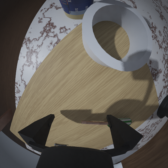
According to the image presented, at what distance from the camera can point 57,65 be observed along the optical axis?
11.9cm

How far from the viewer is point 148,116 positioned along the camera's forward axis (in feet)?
0.54

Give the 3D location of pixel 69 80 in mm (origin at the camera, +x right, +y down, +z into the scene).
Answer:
(-24, -6, 127)

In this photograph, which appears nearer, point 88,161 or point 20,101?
point 88,161

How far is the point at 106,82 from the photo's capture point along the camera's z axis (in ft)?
0.42

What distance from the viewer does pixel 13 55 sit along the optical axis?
0.82 m

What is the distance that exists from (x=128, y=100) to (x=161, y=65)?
13.4cm

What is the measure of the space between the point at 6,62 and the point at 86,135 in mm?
1696

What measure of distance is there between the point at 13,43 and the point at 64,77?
148.9 centimetres

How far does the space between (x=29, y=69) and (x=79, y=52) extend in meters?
0.10

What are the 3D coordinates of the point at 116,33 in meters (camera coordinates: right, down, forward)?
(0.056, -0.087, 0.102)

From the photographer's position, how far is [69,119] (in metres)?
0.15

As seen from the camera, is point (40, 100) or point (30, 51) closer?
point (30, 51)

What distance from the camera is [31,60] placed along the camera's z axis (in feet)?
0.38

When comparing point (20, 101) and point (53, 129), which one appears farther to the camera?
point (53, 129)

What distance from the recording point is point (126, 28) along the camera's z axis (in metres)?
0.09

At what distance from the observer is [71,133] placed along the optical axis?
169 mm

